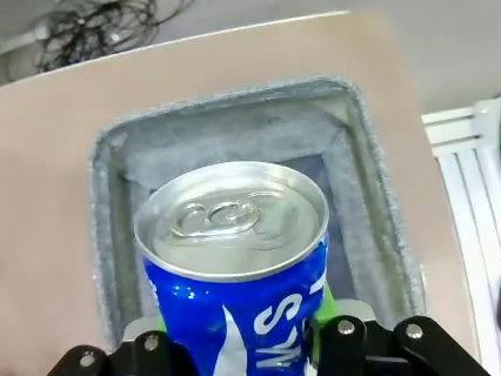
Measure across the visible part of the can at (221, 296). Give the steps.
Actual size ≈ 4.4 cm
Endpoints: (157, 296), (322, 296)
Apparent size = 322 − 157 = 165 px
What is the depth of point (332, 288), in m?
0.349
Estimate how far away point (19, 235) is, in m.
0.404
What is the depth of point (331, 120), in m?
0.367
